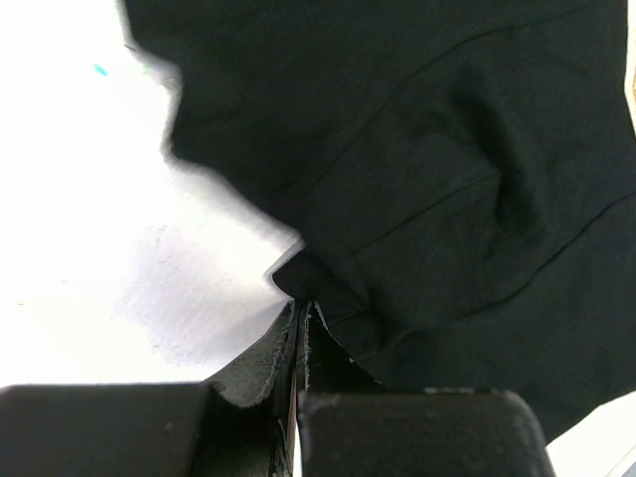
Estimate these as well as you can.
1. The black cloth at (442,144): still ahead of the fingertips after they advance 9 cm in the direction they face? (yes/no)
No.
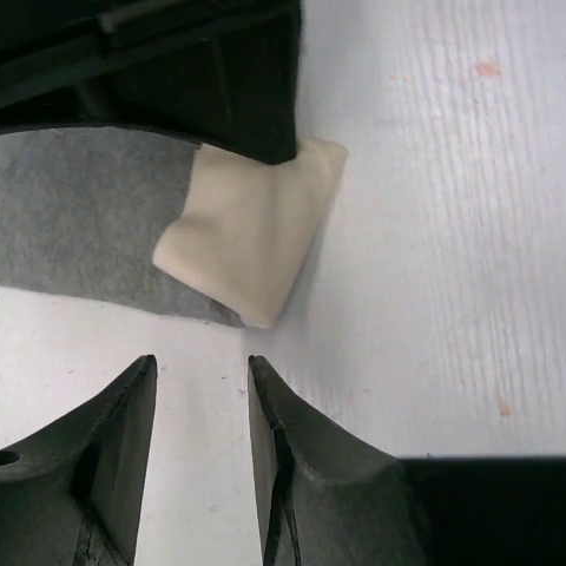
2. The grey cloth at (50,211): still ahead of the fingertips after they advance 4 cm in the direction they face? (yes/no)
Yes.
